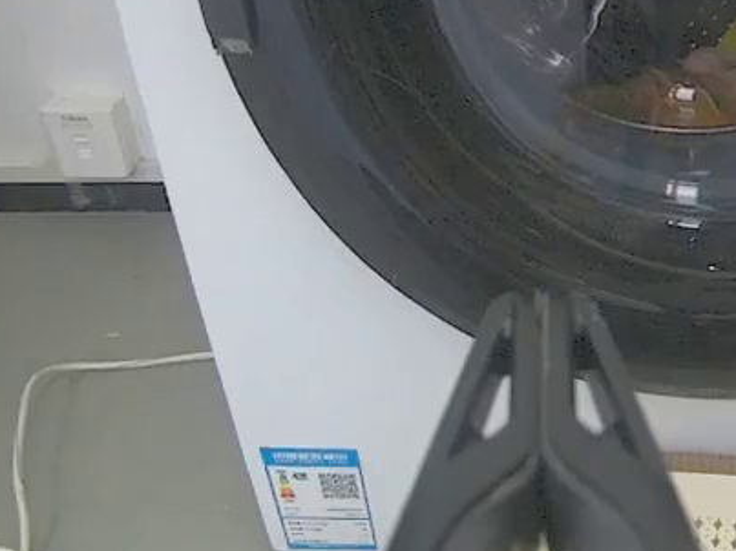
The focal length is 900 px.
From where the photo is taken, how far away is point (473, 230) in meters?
0.47

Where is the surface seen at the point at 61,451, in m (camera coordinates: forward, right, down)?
(0.890, -0.274, 0.162)

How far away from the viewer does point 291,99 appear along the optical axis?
44.6 cm

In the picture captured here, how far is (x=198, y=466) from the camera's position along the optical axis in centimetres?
84.2

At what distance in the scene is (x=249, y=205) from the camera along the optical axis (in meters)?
0.52

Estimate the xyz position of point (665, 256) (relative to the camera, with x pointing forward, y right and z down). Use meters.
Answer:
(0.458, 0.157, -0.009)

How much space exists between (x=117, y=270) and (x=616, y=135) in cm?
78.3

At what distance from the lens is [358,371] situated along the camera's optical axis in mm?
579

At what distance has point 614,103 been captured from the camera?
475mm

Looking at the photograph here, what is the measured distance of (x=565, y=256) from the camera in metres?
0.47

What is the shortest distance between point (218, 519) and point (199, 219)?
1.136ft

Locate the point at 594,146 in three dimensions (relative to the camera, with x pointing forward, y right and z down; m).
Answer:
(0.482, 0.124, -0.071)

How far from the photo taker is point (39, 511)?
832 millimetres

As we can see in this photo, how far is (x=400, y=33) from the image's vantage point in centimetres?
43.8

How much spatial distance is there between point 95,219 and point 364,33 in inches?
35.08

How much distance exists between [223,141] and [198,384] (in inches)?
18.72

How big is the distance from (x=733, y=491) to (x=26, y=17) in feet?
3.17
